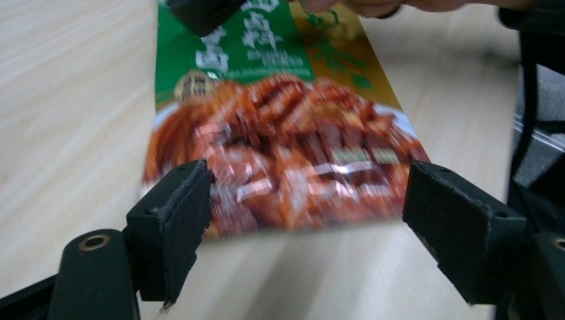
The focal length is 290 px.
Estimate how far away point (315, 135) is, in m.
0.167
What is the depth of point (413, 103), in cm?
20.9
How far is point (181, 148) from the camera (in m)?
0.155
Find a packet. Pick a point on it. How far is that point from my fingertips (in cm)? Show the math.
Where the fingertips would meet: at (307, 179), depth ≈ 11.4 cm
Packet: at (277, 104), depth ≈ 17.7 cm
Ahead = object depth - fingertip depth = 17.7 - 11.4 = 6.3 cm
Right of the fingertips ≈ -1.3 cm
Down from the fingertips ≈ -4.1 cm
Total distance = √(ahead² + right² + down²) = √(6.3² + (-1.3)² + (-4.1)²) = 7.6 cm
